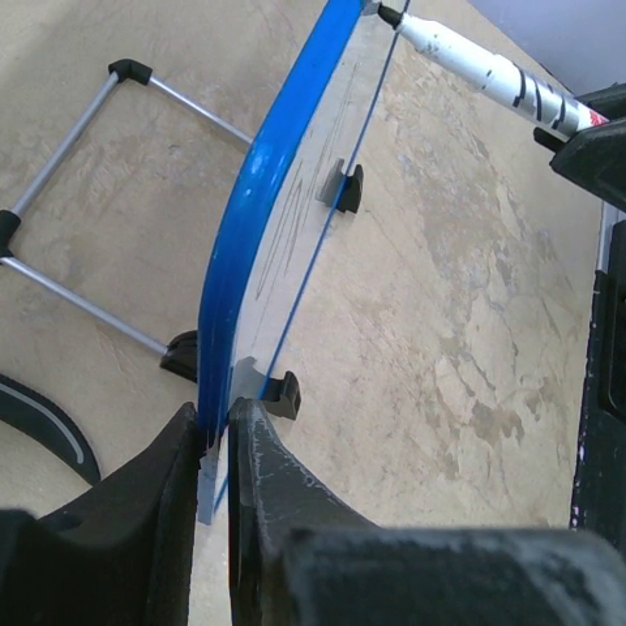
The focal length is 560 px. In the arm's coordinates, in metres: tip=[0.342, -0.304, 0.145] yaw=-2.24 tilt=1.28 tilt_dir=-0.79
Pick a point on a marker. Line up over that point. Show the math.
Marker: at (543, 103)
Going straight down, the gripper lands at: (126, 474)
Error right in the picture ~ 0.067 m
Error up in the picture ~ 0.076 m
Picture right, in the arm's axes = (cos(yaw), sin(yaw)) = (cos(-2.24), sin(-2.24)) = (-0.620, -0.784)
Picture up, in the arm's axes = (-sin(yaw), cos(yaw)) = (0.784, -0.620)
Move = error right * picture right + error up * picture up = 0.067 * (-0.620, -0.784) + 0.076 * (0.784, -0.620) = (0.018, -0.100) m
Goal = tip + move = (0.342, -0.304) + (0.018, -0.100) = (0.360, -0.404) m
Distance to move = sqrt(0.018**2 + (-0.100)**2) = 0.102 m
Lined up before moving (within 0.02 m)? 0.102 >= 0.02, so no
